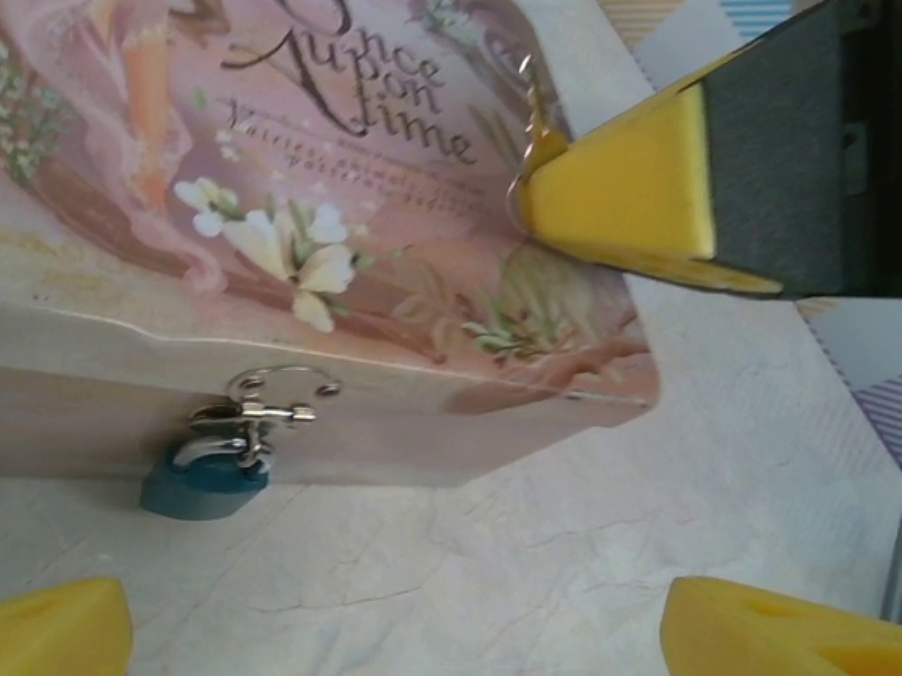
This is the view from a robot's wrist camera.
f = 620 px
### Check whether the end effector's approach axis comes within 1 in of the padlock located at column 206, row 480. Return a boolean.
False

### Check whether the end effector's approach axis comes within 0.97 in of the pink pictured tin located at column 290, row 188. Return a boolean.
False

### Approach-axis distance from fingertips to the padlock located at column 206, row 480, please.
Approximately 1.8 in

### For this image, determine the depth of the pink pictured tin located at column 290, row 188.
Approximately 5.0 in

